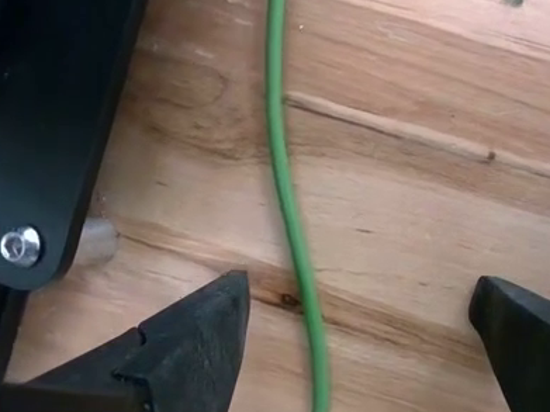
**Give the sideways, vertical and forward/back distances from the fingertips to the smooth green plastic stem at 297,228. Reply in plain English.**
To get to the smooth green plastic stem at 297,228: 0.7 in to the left, 0.6 in up and 0.3 in forward.

